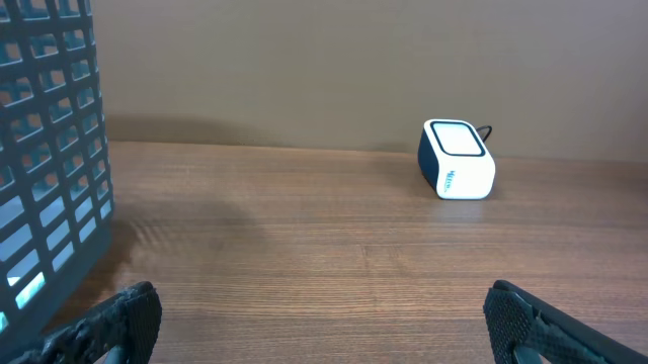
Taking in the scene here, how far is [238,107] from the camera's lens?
23.44 inches

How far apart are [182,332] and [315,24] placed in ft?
1.551

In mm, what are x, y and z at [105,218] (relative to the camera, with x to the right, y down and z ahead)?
(-234, 38, 347)

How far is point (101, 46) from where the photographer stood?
536 millimetres

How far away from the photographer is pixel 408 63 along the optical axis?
567 millimetres

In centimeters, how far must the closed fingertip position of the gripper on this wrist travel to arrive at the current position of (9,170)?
24.2

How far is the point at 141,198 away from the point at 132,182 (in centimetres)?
5.4

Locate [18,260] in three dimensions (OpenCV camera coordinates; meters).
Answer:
(-0.214, 0.054, 0.227)

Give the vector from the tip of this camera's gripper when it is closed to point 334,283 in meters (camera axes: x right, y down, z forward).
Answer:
(0.010, 0.068, 0.238)

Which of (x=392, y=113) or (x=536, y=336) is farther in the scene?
(x=392, y=113)

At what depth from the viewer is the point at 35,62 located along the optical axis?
0.231 metres

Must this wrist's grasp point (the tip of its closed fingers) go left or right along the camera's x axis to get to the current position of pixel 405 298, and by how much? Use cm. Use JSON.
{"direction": "right", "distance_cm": 7.9}

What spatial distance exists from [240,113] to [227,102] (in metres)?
0.030

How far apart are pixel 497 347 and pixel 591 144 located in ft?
2.497

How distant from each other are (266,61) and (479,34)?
0.360m

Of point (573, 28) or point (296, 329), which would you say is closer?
point (296, 329)

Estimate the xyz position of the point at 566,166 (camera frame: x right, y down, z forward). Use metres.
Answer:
(0.471, -0.033, 0.637)

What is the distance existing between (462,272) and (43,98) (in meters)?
0.411

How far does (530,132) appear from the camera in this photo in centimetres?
63.9

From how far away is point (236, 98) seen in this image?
1.925ft

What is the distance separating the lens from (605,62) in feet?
1.890

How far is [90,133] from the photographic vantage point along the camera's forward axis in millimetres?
305

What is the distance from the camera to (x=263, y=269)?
1.127 feet

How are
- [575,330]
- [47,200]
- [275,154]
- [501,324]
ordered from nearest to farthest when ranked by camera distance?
[575,330], [501,324], [47,200], [275,154]

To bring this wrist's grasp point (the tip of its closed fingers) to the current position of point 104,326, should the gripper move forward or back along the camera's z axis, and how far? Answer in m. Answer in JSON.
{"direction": "back", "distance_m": 0.023}

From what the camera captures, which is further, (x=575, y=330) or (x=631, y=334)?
(x=631, y=334)

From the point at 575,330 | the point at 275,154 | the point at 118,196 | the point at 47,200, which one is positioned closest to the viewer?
the point at 575,330
